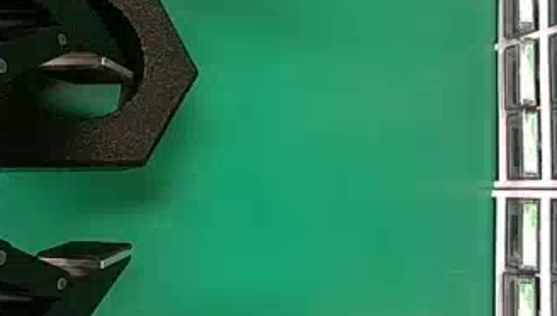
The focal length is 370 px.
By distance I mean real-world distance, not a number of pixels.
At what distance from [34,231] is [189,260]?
0.086m

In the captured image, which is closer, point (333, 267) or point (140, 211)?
point (140, 211)

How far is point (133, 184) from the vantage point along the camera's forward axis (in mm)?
222

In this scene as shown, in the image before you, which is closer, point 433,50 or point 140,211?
point 140,211

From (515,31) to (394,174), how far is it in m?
0.230

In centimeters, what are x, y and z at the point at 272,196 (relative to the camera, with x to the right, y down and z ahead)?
(-0.4, 2.8, 26.5)

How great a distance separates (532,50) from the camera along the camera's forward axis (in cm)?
37.7

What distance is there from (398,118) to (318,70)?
9.3cm

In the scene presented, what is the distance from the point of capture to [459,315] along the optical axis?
356 mm

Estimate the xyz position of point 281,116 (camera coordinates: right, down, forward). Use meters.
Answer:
(0.002, -0.031, 0.273)

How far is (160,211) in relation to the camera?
0.229 m

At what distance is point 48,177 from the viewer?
0.202 meters

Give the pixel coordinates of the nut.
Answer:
(160, 75)

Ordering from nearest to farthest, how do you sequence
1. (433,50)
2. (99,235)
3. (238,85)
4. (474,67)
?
(99,235)
(238,85)
(433,50)
(474,67)

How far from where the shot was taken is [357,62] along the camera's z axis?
1.026 feet

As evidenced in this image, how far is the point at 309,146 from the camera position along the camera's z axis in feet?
0.930

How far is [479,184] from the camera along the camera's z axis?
0.386 meters
